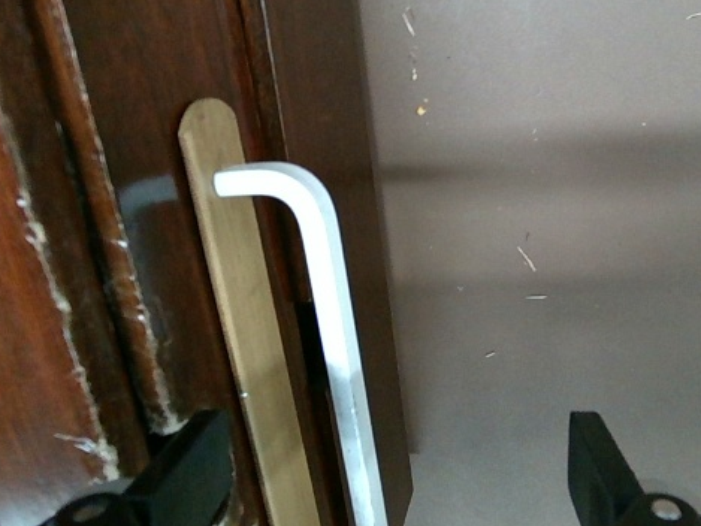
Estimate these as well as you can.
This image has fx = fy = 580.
[request] Give the straight-line distance between the white handle at <329, 336> and the tool tip. (Unit: cm)
[reply] About 3.4 centimeters.
